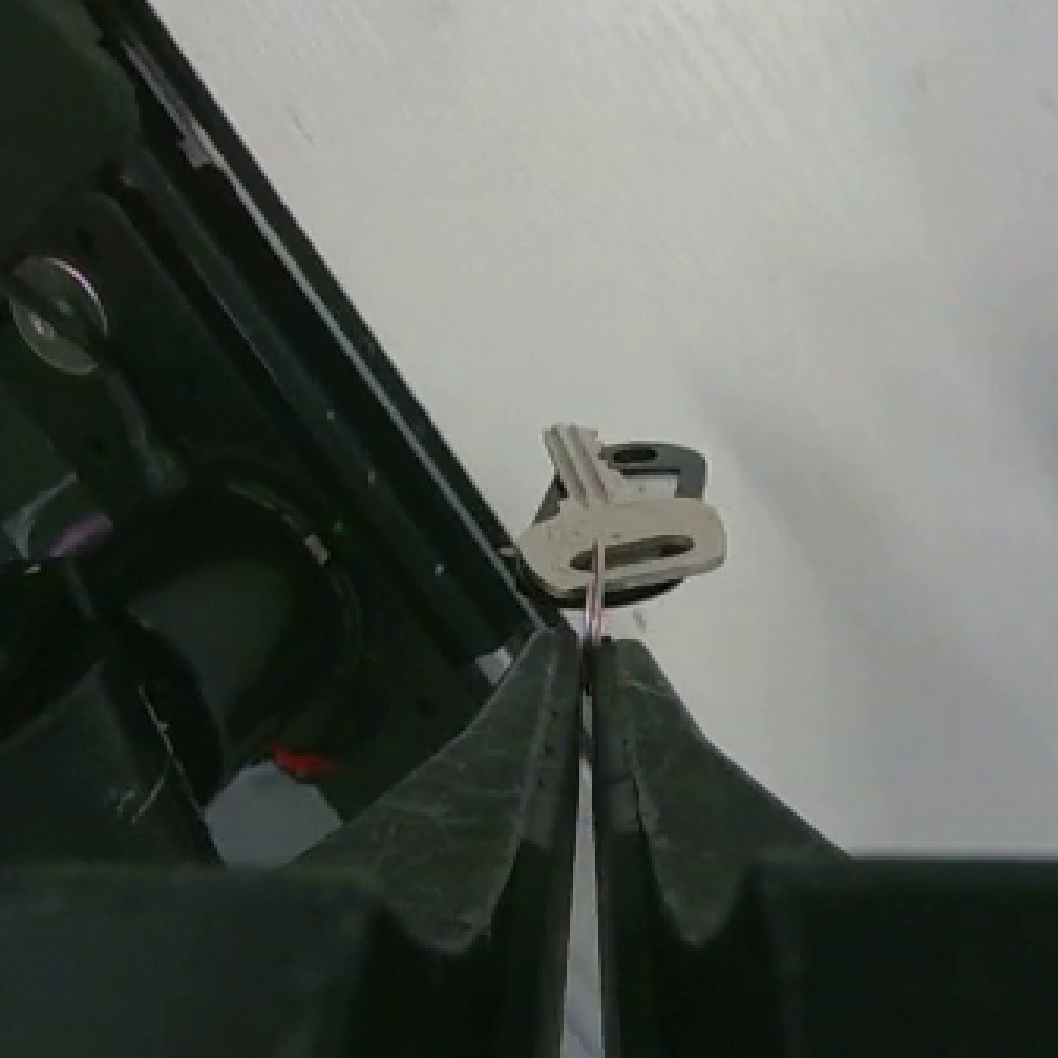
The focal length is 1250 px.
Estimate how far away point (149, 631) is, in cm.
25.1
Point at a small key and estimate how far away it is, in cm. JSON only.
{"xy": [662, 540], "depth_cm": 15.0}
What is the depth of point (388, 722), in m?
0.321
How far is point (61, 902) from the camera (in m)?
0.032
